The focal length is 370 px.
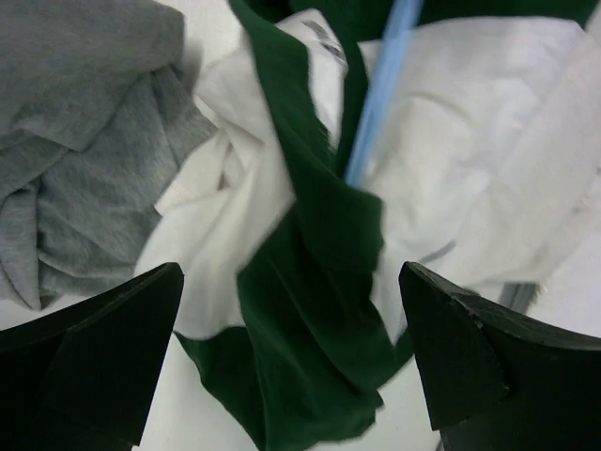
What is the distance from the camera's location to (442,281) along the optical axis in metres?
0.120

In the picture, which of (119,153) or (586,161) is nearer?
(119,153)

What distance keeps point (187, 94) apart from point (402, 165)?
5.50 inches

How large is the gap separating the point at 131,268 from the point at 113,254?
0.016 meters

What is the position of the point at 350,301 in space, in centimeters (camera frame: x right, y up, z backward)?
(2.0, -3.0, -15.5)

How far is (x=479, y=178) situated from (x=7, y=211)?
0.910 ft

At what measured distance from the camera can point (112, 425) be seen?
0.320 ft

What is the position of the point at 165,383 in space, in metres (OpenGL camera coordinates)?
(-0.107, -0.119, -0.283)

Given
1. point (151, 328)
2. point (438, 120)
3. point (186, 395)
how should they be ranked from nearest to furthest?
point (151, 328), point (438, 120), point (186, 395)

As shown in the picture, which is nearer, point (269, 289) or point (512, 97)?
point (269, 289)

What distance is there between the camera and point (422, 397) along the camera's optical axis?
0.292m

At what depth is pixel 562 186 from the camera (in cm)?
23.4

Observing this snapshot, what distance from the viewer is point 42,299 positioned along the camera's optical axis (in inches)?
9.94

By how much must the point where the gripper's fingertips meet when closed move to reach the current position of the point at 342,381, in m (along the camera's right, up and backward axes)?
(0.024, -0.052, -0.016)

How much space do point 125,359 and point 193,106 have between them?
0.570 ft

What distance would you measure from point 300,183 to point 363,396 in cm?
10.3

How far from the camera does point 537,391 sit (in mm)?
63

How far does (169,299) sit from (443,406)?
10.1 cm

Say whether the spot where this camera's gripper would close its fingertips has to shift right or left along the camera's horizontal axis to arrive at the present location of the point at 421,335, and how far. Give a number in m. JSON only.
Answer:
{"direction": "right", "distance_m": 0.046}

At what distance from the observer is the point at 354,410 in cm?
17.1

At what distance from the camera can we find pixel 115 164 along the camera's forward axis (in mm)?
212

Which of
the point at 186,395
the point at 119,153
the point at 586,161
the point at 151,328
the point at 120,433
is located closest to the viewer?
the point at 120,433

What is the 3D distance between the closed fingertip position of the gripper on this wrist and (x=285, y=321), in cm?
2.6

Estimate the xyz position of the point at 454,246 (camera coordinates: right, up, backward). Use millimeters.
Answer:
(98, -11, -238)

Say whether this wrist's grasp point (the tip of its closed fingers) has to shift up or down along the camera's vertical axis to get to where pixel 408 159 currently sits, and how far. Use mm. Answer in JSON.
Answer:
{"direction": "up", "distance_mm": 53}

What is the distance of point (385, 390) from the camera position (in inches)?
11.38

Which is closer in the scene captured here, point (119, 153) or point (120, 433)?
point (120, 433)
